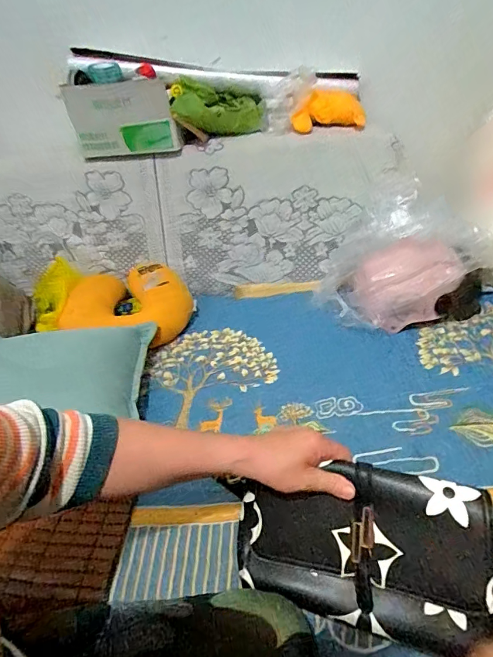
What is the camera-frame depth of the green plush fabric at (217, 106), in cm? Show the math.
Edges: (169, 100), (265, 122)
Real size across the line of sight ~ 23.6 cm
Size in the image = sqrt((265 - 169)**2 + (122 - 100)**2) = 98 px
Focal length ~ 410 px
Distance = focal length * real size / size in the image = 410 * 23.6 / 98 = 98.7 cm
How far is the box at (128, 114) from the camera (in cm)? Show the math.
Edges: (70, 120), (171, 112)
Real size across the line of sight ~ 23.1 cm
Size in the image = sqrt((171 - 70)**2 + (120 - 112)**2) = 101 px
Distance = focal length * real size / size in the image = 410 * 23.1 / 101 = 93.8 cm
